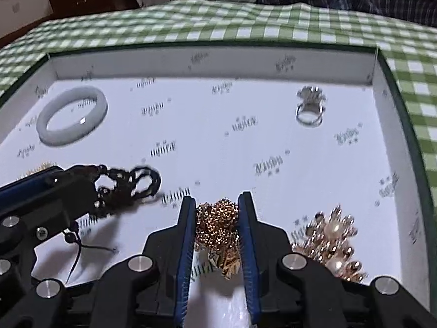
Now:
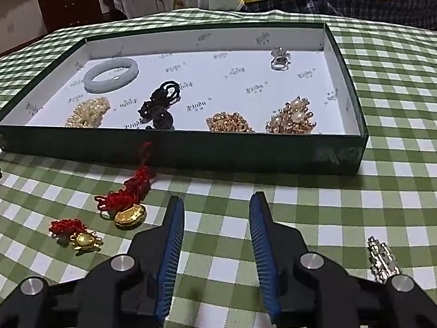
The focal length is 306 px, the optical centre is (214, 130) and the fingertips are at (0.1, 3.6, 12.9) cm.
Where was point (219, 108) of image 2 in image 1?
[212, 198]
